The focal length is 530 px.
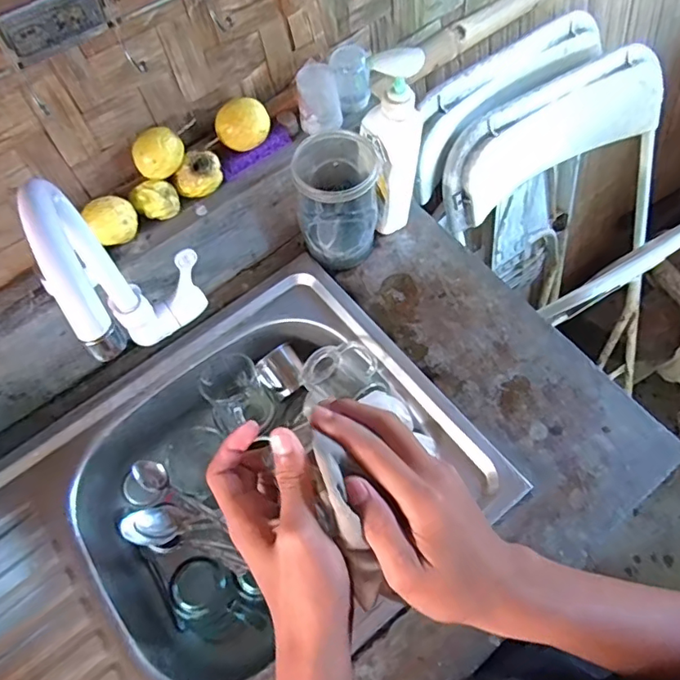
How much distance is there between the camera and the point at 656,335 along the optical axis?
4.278ft

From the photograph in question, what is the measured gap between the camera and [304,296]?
2.263 ft

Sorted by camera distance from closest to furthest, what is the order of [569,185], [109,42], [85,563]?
1. [109,42]
2. [85,563]
3. [569,185]

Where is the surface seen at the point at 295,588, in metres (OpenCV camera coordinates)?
(-0.025, 0.141, 0.302)

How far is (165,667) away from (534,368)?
51.5 centimetres

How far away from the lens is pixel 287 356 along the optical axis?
2.322 ft

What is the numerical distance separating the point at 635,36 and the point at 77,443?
1.22 metres

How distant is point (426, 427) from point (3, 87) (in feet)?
1.77

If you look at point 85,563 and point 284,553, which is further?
point 85,563

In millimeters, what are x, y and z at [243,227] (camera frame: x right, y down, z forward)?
(-121, -140, 662)

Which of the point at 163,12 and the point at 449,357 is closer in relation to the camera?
the point at 163,12

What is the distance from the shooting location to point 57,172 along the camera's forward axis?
561mm

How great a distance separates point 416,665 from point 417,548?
0.27 metres

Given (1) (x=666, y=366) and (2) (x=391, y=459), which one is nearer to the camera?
(2) (x=391, y=459)

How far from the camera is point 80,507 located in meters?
0.60

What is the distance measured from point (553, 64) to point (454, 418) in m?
0.60

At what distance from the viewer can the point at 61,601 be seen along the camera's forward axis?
553 millimetres

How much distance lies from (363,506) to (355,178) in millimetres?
467

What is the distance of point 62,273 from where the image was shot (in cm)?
31.1

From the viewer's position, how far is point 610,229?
1391mm

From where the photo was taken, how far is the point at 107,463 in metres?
0.66

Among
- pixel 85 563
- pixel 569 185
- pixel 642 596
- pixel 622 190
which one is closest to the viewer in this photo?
pixel 642 596

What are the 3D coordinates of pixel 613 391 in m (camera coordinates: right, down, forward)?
(0.319, 0.060, 0.620)
